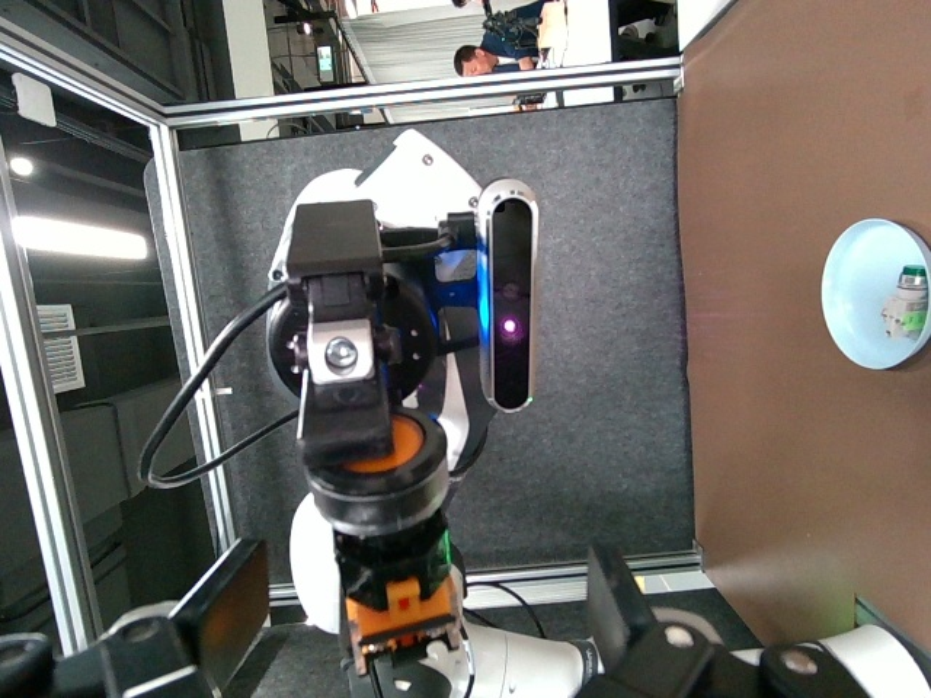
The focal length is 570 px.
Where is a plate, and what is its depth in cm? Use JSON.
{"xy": [867, 258], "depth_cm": 70.6}
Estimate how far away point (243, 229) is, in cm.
138.4
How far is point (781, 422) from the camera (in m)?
0.972
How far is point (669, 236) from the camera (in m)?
1.372
